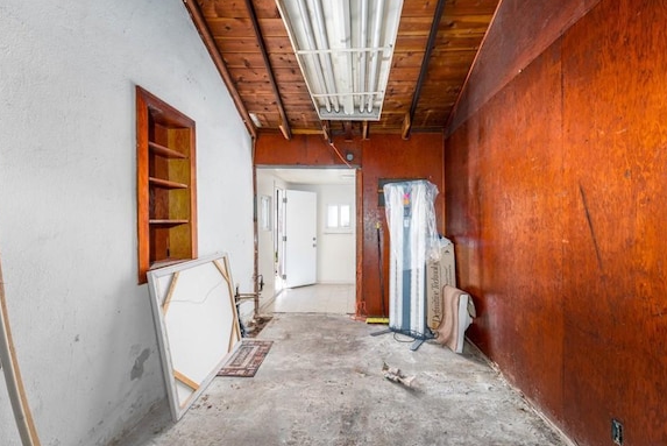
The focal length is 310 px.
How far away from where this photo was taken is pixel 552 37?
1.72 meters

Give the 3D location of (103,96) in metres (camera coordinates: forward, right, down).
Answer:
(1.71, -1.22, -0.67)

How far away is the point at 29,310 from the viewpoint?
4.37 ft

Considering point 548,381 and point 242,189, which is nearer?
point 548,381

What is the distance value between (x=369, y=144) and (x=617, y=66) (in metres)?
2.83

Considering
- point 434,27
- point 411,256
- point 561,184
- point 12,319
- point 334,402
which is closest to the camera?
point 12,319

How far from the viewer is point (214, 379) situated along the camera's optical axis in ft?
7.84

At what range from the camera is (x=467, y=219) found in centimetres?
302

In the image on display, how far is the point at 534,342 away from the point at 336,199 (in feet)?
16.7

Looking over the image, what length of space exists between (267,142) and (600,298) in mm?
3721

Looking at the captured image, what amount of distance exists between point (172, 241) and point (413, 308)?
2.37 meters

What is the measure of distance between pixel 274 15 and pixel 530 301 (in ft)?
9.30

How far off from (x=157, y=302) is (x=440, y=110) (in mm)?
3288

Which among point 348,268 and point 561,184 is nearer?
point 561,184

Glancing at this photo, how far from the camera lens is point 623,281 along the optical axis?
125 cm

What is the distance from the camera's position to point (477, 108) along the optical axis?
2.74 m

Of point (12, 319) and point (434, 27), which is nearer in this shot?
point (12, 319)

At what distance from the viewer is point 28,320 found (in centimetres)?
132

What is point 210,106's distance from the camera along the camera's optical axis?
2859mm

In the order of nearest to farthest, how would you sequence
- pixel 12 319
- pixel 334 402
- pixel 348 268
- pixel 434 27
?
pixel 12 319 < pixel 334 402 < pixel 434 27 < pixel 348 268

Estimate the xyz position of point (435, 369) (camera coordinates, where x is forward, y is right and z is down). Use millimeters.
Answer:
(2490, 856, 1219)

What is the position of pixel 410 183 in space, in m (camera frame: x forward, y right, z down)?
(3.33, 0.85, -0.43)

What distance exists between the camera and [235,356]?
2.77 metres
